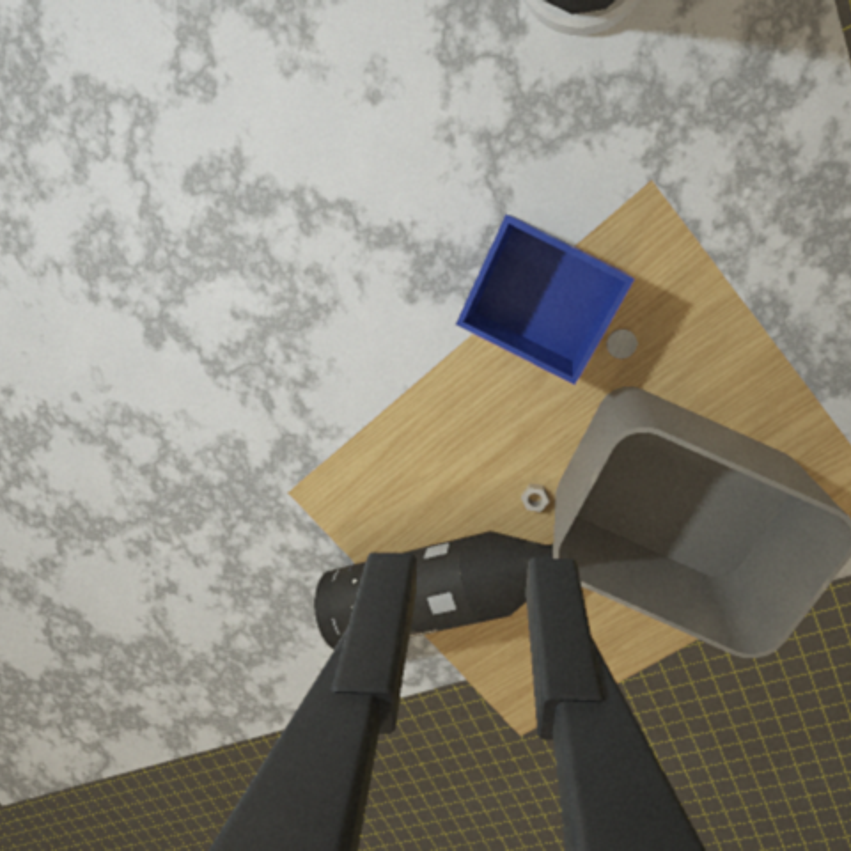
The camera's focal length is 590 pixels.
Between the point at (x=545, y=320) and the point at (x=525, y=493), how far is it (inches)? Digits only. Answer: 5
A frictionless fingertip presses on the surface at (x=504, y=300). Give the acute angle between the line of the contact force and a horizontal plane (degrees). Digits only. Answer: 90
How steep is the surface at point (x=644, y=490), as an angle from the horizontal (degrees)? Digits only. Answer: 0
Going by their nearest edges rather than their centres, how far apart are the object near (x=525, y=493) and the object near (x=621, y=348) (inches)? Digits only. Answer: 5
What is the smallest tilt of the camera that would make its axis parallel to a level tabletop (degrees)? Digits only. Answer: 67
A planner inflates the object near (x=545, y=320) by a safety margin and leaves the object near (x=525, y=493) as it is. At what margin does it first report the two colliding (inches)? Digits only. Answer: 4
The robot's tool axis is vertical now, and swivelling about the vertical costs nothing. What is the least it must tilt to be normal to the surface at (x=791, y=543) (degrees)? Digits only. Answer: 90
